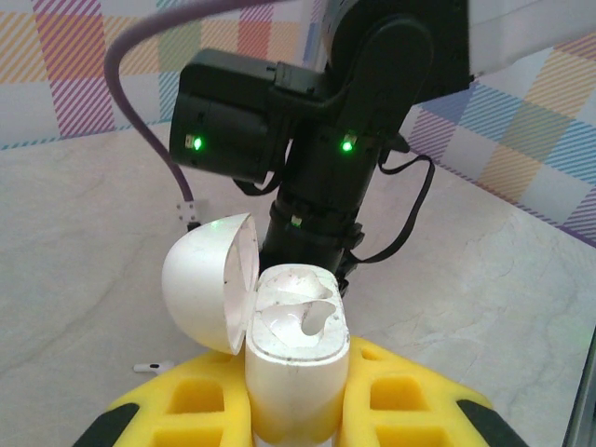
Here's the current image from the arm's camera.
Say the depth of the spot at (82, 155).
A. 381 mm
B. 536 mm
B. 536 mm
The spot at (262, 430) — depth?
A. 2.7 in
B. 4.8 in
A. 2.7 in
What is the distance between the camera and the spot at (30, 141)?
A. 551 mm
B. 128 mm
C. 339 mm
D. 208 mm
A. 551 mm
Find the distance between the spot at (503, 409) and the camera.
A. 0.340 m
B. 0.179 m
A. 0.340 m
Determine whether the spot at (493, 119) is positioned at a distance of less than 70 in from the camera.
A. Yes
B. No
A. Yes
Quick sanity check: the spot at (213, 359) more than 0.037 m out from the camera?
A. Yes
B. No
A. Yes
